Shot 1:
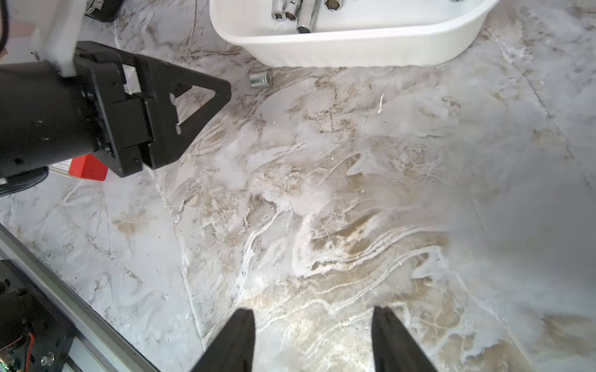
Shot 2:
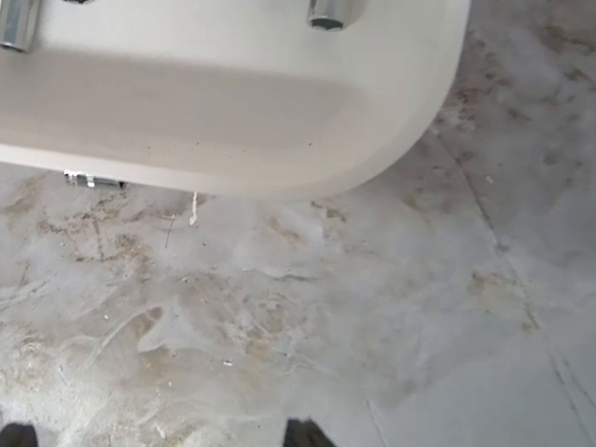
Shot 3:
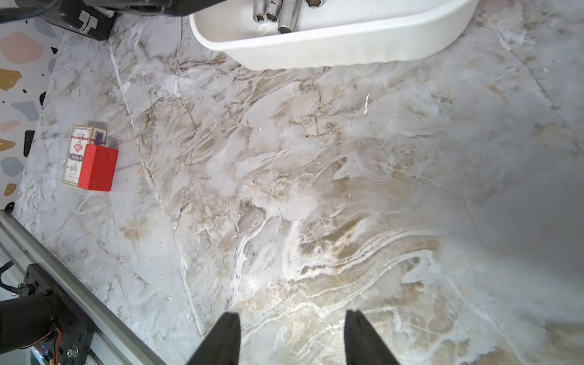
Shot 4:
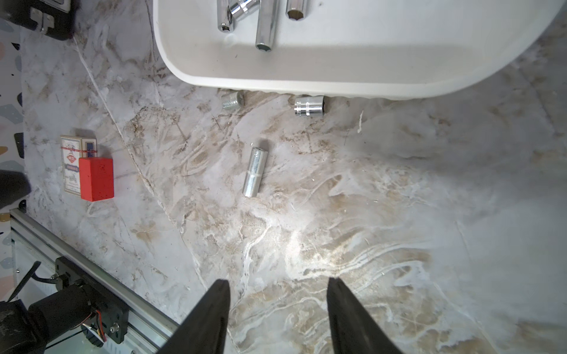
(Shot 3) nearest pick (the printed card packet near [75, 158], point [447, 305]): point [447, 305]
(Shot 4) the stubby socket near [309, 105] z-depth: 7.0 inches
